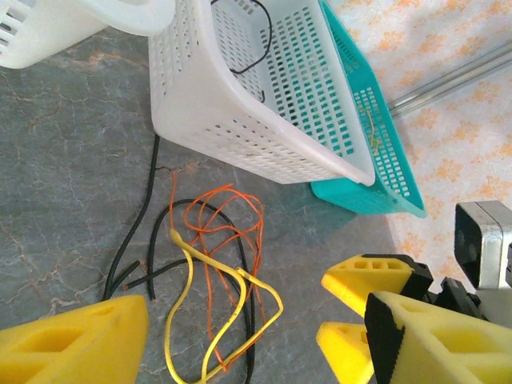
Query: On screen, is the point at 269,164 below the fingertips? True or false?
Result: false
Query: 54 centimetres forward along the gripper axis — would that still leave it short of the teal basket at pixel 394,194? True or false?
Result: false
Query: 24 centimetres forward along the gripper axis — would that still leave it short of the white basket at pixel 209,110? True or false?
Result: false
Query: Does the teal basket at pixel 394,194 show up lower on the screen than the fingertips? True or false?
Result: false
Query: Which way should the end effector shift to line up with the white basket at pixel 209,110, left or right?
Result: left
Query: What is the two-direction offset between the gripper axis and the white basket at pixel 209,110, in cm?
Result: left by 3.1 and up by 3.2
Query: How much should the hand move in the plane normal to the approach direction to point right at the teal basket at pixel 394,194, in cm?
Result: right by 17.6 and down by 10.4
